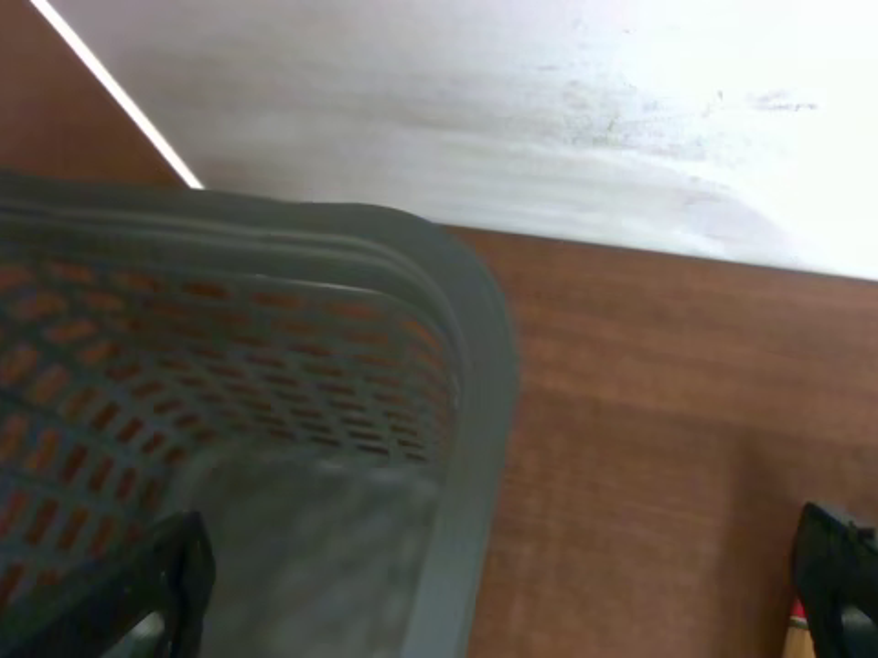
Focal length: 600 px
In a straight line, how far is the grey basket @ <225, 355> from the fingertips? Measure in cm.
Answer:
28
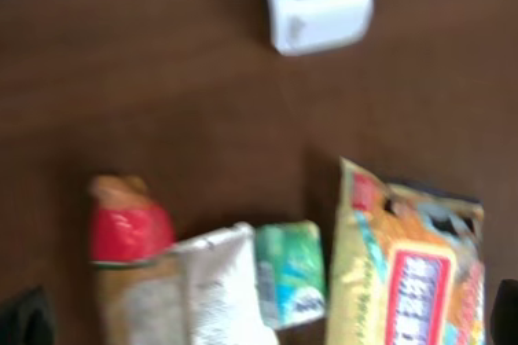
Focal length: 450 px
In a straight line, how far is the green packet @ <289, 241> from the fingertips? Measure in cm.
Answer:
26
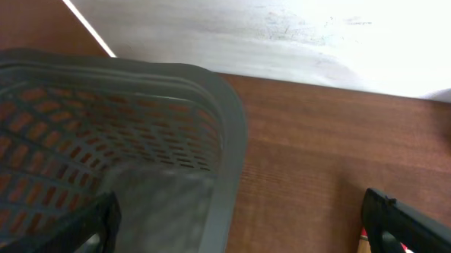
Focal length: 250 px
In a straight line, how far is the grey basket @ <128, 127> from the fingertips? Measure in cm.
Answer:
28
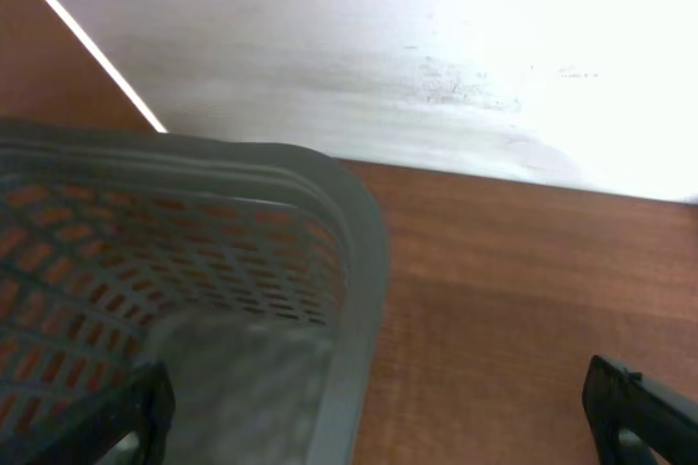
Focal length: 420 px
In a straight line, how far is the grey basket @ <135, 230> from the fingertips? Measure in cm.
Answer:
29
